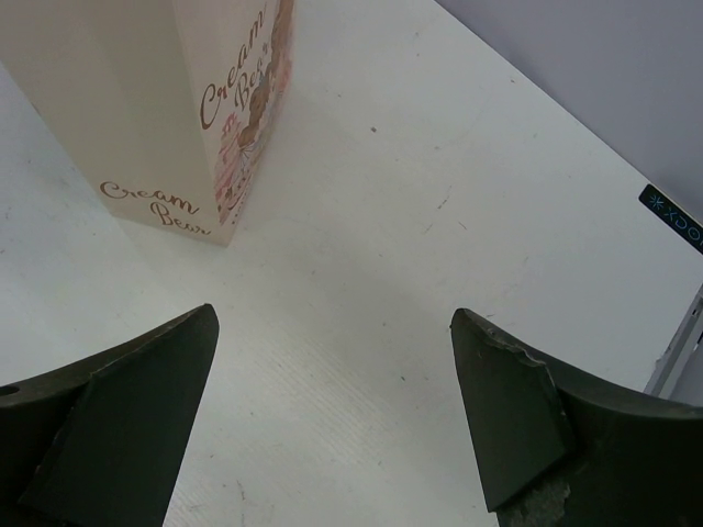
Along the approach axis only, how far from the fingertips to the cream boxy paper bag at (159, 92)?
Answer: 12.8 centimetres
